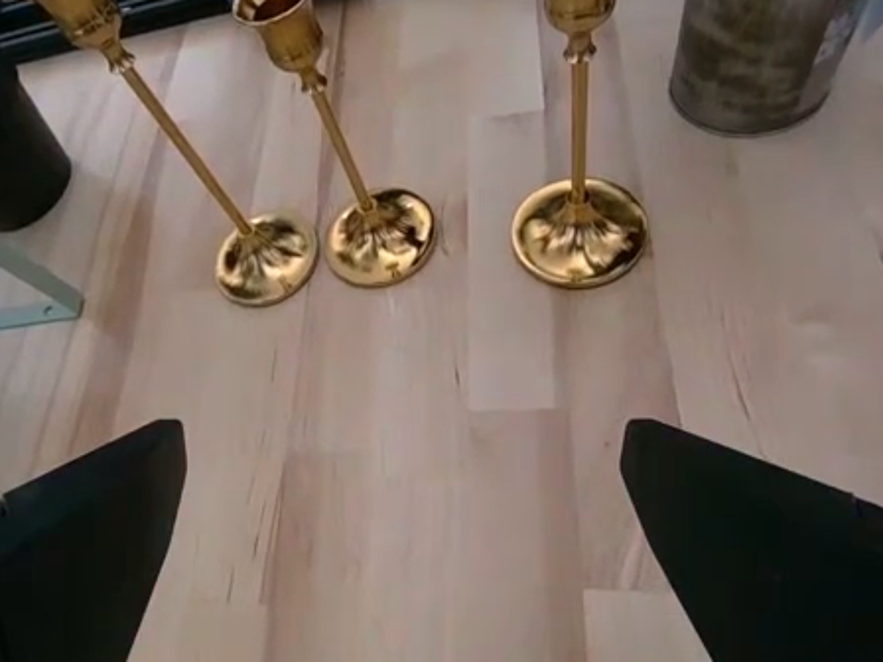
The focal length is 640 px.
What forward advance puts the fingertips level with the candle stick holder seen at (265, 261)? Reply in plain English.
Answer: It's 272 mm.
lateral offset of the candle stick holder seen at (265, 261) from the gripper fingers? Reply in plain English.
Answer: Close to 62 mm to the left.
